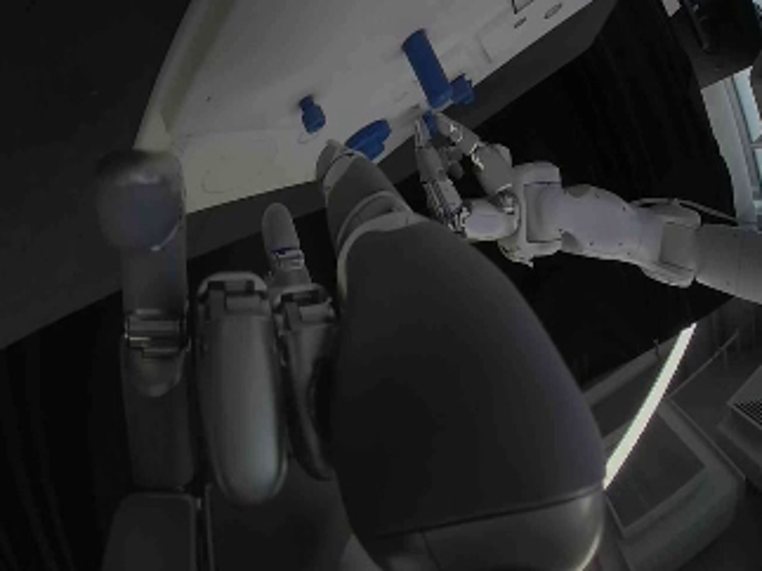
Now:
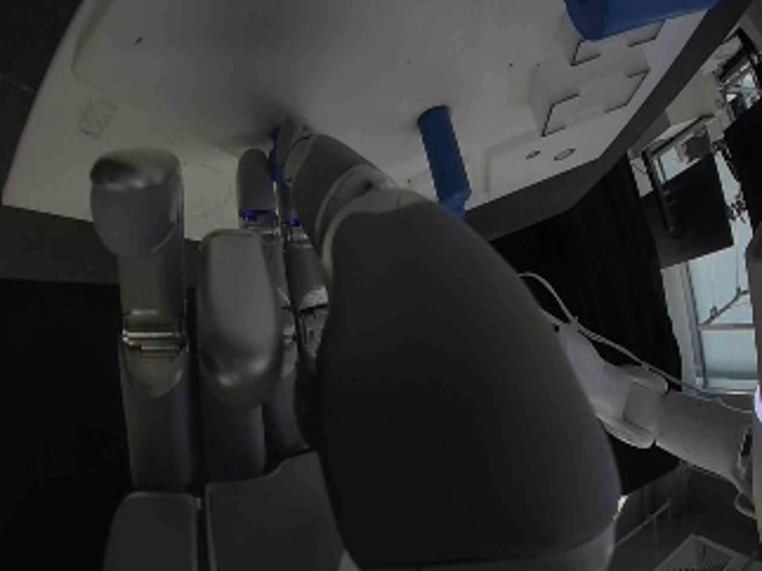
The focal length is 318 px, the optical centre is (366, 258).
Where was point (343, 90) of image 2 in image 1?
[341, 56]
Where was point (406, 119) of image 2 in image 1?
[394, 49]
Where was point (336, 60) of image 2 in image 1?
[330, 43]
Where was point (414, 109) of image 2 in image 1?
[397, 41]
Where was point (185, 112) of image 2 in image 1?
[241, 117]
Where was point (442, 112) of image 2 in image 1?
[420, 35]
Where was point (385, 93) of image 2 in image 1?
[372, 43]
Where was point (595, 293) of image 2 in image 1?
[636, 125]
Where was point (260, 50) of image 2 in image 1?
[281, 63]
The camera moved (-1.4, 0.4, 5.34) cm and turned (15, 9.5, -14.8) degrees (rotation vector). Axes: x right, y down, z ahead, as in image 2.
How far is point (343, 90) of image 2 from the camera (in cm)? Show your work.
Match in image 1: (341, 56)
Lens distortion: too large to triangulate
Estimated depth ~ 11.2 cm
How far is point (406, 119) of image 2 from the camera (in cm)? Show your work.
Match in image 1: (394, 49)
Lens distortion: too large to triangulate
Estimated depth ~ 14.1 cm
